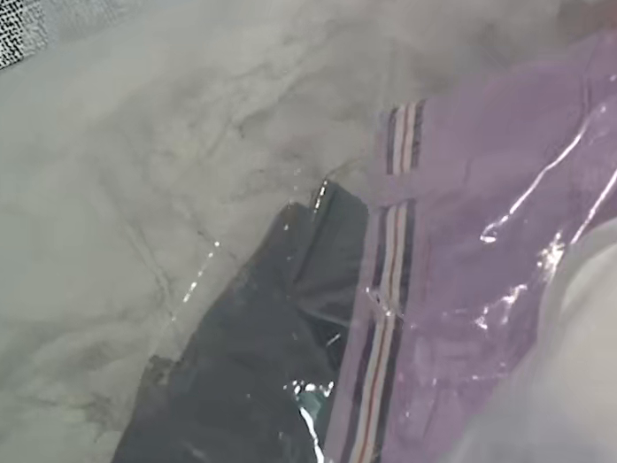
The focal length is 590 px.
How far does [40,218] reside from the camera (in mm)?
372

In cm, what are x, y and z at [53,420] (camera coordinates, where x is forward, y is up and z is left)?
(31.8, -8.9, 12.5)

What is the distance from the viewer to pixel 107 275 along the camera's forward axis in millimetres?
348

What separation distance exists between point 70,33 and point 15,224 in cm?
15.5

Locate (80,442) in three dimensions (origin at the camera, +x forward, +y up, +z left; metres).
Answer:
(0.311, -0.097, 0.109)

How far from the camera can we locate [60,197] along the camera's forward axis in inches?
14.80

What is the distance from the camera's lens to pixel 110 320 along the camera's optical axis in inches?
13.22

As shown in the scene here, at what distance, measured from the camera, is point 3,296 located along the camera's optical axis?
0.354 m

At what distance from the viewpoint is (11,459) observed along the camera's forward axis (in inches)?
12.31

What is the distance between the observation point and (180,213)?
0.358 meters

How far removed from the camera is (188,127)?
0.385 meters

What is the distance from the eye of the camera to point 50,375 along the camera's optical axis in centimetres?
32.8

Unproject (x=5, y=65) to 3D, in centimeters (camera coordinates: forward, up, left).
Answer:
(45.6, 11.3, 21.5)
